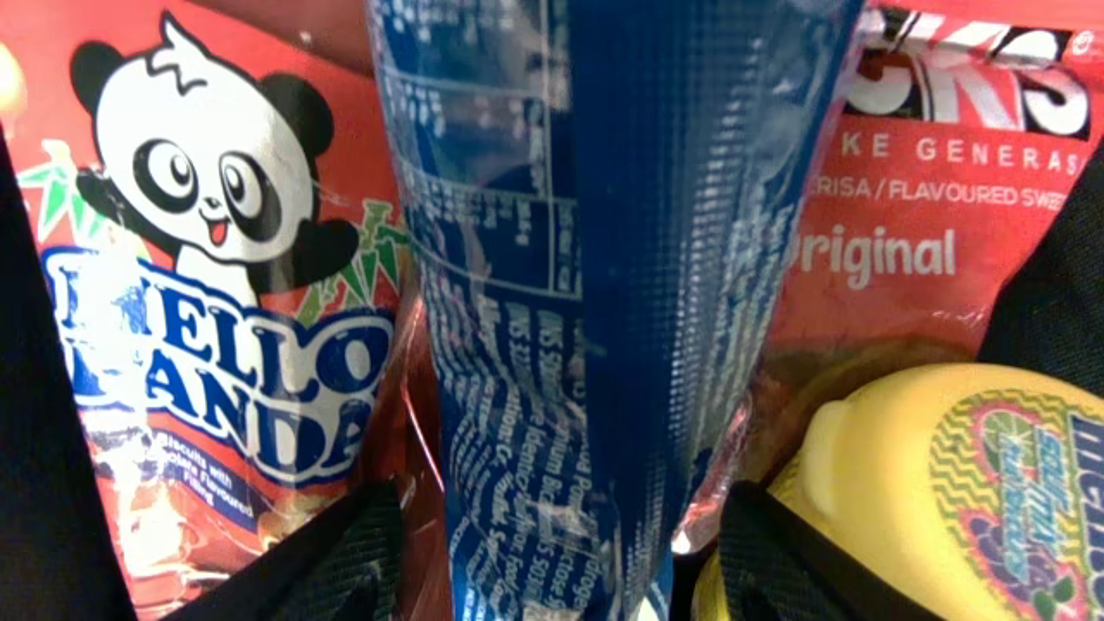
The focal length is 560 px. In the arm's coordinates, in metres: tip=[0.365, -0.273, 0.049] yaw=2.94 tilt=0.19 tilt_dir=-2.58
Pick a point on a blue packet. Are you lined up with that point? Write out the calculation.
Blue packet: pixel (604, 121)
Going straight down, the gripper lands at: (550, 510)
Error right in the picture ≈ 0.000 m
Error up in the picture ≈ 0.062 m
Picture right, in the arm's axes = (cos(yaw), sin(yaw)) = (cos(2.94), sin(2.94)) = (-0.980, 0.200)
Picture up, in the arm's axes = (-sin(yaw), cos(yaw)) = (-0.200, -0.980)
Move = error right × picture right + error up × picture up = 0.000 × (-0.980, 0.200) + 0.062 × (-0.200, -0.980) = (-0.012, -0.061) m
Target = tip + move = (0.365, -0.273) + (-0.012, -0.061) = (0.353, -0.334) m
Length of the move = √((-0.012)² + (-0.061)²) = 0.062 m
Lined up (within 0.02 m)? 0.062 ≥ 0.02, so no
